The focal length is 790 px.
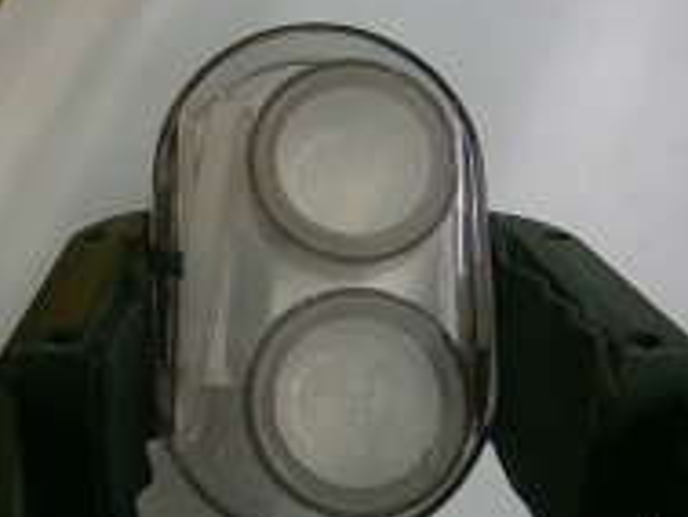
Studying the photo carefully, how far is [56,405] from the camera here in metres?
0.07

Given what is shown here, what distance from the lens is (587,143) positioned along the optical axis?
0.620ft

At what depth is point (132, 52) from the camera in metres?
0.19

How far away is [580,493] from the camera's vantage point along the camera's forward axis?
2.87 inches

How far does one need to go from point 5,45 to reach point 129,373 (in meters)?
0.14

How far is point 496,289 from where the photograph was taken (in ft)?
0.29

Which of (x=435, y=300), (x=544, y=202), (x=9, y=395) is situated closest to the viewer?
(x=9, y=395)

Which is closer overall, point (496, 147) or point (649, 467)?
point (649, 467)

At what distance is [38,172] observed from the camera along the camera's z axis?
7.09 inches

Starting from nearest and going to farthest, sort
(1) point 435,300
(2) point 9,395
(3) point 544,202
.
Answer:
(2) point 9,395 → (1) point 435,300 → (3) point 544,202

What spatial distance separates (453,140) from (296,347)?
1.13 inches

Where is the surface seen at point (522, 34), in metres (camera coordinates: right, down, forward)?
(0.042, -0.054, 0.195)

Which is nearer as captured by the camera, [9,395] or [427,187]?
[9,395]

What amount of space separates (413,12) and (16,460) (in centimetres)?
16.0

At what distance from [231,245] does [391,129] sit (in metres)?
0.02

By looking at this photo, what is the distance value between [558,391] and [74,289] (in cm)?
4.8

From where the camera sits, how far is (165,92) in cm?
18.7

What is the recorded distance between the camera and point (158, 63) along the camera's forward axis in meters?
0.19

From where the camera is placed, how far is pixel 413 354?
8.1 cm

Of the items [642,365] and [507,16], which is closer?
[642,365]

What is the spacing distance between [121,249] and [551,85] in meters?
0.13

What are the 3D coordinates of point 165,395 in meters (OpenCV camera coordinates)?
(-0.019, 0.015, 0.084)

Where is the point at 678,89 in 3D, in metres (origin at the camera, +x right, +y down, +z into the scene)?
(0.077, -0.039, 0.193)
